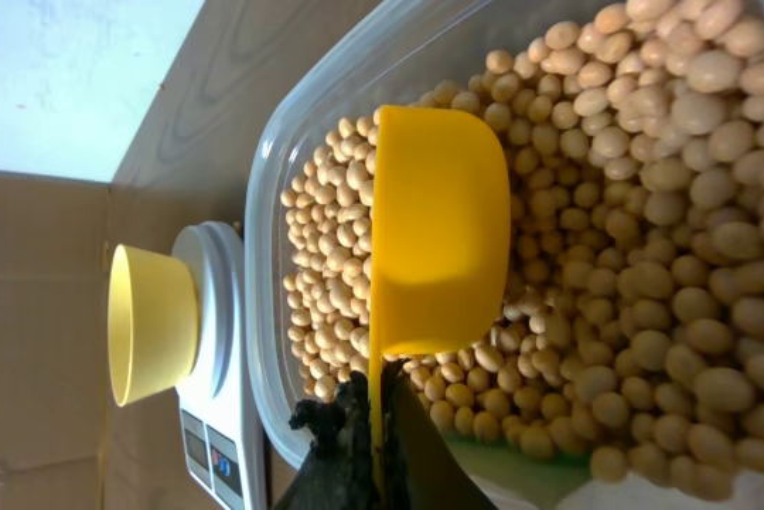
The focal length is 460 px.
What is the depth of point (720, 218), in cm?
7.5
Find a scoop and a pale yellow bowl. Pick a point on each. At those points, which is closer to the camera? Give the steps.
Scoop: pixel (440, 186), depth ≈ 9.2 cm
Pale yellow bowl: pixel (154, 316), depth ≈ 30.4 cm
Compare the depths: 9.2 < 30.4
Closer: scoop
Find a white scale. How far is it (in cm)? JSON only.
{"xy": [220, 418], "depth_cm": 33.6}
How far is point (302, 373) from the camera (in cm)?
15.6
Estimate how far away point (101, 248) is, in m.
1.040
